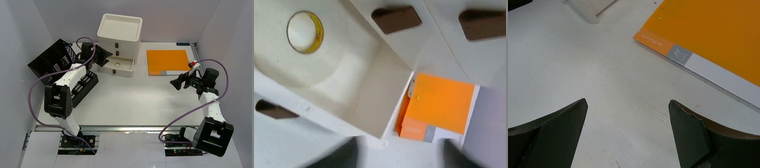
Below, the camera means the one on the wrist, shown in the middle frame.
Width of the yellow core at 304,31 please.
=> ~4.1 cm.
